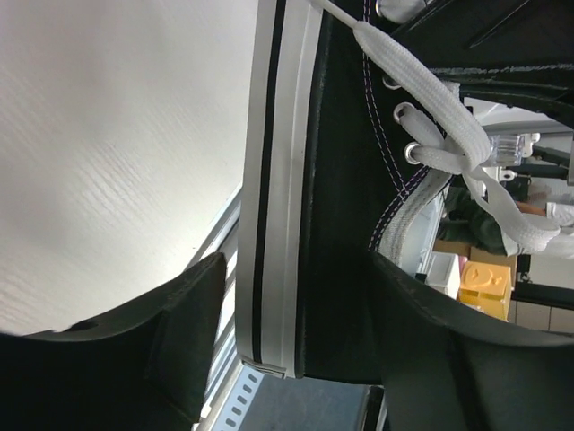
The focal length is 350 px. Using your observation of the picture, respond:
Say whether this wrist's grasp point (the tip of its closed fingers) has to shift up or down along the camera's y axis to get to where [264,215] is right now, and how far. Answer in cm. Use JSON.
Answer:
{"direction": "up", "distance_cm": 1.9}

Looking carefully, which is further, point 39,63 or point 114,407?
point 39,63

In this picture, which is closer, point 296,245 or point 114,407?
point 114,407

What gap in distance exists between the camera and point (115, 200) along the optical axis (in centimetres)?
23.0

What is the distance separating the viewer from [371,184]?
14.2cm

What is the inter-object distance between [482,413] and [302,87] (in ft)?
0.34

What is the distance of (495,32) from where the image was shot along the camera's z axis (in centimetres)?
13.6

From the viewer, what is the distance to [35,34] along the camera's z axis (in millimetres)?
187

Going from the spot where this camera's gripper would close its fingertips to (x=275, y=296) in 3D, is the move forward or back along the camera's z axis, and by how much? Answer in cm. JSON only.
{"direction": "back", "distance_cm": 2.4}

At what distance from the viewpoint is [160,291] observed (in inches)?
3.94

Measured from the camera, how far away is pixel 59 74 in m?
0.20

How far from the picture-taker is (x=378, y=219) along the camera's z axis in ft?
0.47

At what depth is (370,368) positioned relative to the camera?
0.469ft

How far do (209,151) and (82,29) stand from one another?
118 mm

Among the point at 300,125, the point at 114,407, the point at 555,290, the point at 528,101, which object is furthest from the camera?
the point at 555,290

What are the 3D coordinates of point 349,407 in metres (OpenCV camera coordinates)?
(0.093, 0.309, 0.562)

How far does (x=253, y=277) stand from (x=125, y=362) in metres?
0.06

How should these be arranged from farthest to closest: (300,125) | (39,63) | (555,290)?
(555,290), (39,63), (300,125)

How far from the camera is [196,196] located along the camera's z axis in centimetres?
28.6

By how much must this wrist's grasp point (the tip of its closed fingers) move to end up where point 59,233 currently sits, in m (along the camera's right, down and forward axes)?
(-0.137, -0.009, 0.055)

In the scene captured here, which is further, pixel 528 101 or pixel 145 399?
pixel 528 101

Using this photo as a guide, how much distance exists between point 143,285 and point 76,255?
5.4 centimetres

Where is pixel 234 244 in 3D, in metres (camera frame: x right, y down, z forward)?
(-0.053, 0.027, 0.327)

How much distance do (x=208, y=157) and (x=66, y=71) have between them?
0.12 meters

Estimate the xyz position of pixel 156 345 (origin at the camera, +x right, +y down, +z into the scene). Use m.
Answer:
(-0.032, 0.030, 0.081)

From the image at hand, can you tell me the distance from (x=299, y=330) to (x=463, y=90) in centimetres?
12.4

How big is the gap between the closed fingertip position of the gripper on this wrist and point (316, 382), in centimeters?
38.5
